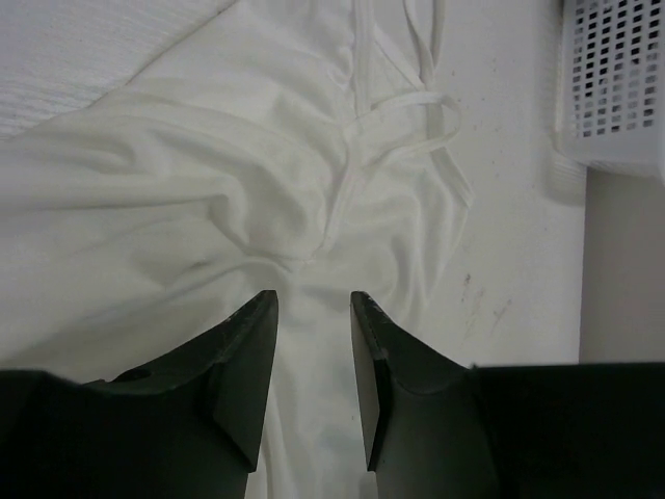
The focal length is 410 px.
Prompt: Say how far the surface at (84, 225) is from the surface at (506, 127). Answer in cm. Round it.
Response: 36

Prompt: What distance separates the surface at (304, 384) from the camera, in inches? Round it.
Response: 8

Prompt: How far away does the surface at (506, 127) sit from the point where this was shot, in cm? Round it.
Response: 37

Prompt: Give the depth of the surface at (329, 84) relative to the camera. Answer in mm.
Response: 210

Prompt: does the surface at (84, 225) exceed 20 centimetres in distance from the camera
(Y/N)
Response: N

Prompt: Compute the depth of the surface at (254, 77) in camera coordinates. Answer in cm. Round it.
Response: 18

